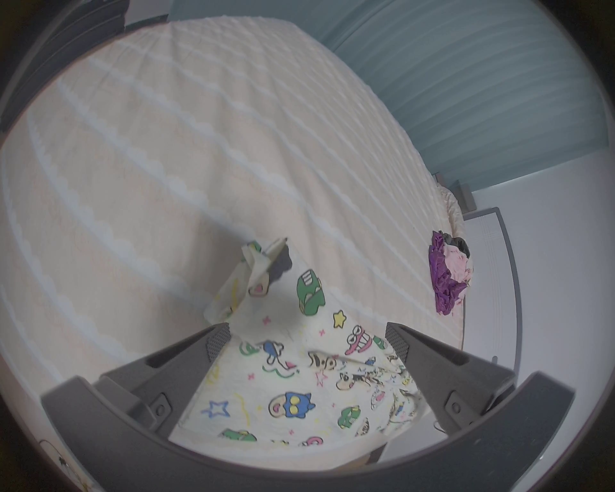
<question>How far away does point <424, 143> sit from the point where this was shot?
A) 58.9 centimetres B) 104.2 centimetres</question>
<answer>B) 104.2 centimetres</answer>
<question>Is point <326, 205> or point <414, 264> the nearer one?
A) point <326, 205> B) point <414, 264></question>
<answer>A) point <326, 205></answer>
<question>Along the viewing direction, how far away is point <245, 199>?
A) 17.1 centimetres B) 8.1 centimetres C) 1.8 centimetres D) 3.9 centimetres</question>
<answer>A) 17.1 centimetres</answer>
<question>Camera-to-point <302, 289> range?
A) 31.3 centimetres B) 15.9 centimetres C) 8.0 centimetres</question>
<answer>B) 15.9 centimetres</answer>
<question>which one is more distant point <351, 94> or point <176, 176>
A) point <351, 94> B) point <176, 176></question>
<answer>A) point <351, 94></answer>
